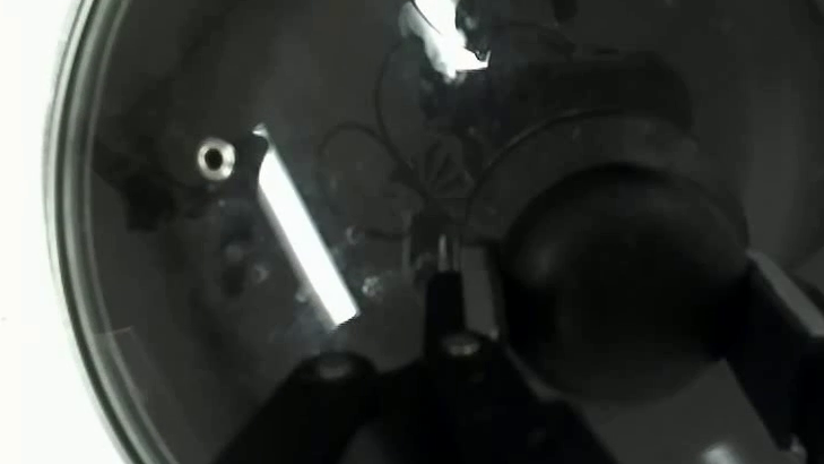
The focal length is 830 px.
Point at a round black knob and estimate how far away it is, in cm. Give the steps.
Pixel: (626, 280)
Edge pixels: (623, 166), (623, 404)
Apparent size = 404 - 166 = 238 px
Real size ≈ 4.6 cm
Depth = focal length × real size / apparent size = 830 × 4.6 / 238 = 16.0 cm
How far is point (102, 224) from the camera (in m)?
0.225
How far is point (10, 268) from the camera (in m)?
0.325
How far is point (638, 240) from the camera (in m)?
0.155
